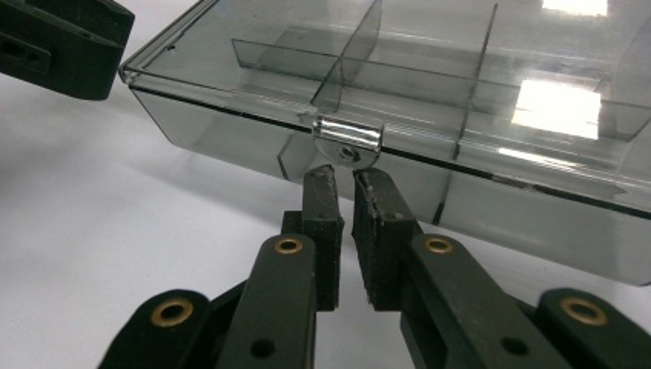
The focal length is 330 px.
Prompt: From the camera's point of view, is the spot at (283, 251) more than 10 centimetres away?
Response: Nope.

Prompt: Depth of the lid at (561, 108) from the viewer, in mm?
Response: It's 149 millimetres away.

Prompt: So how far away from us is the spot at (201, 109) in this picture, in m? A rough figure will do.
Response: The camera is 0.11 metres from the spot at (201, 109).

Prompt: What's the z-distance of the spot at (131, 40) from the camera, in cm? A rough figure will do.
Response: 24 centimetres or so.

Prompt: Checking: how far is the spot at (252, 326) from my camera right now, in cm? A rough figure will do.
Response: Roughly 5 centimetres.

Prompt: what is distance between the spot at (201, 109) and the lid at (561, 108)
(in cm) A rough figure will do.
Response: It comes to 15 centimetres.

